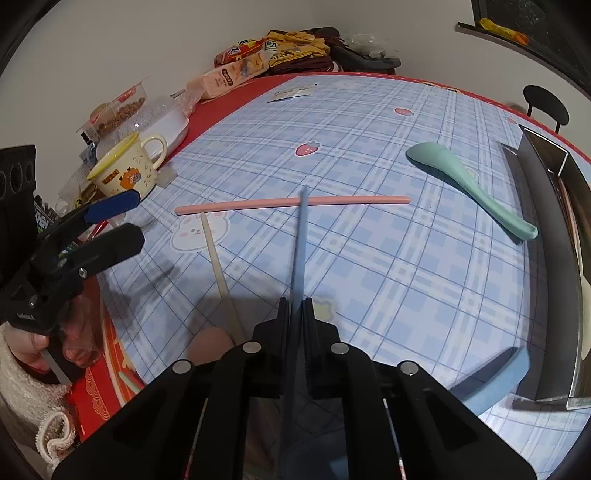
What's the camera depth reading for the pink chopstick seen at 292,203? 18.5 cm
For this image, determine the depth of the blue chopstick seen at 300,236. 16.4 cm
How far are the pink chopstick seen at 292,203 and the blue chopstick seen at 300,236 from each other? 3.6 cm
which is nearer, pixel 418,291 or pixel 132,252 pixel 132,252
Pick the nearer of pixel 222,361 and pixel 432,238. pixel 222,361
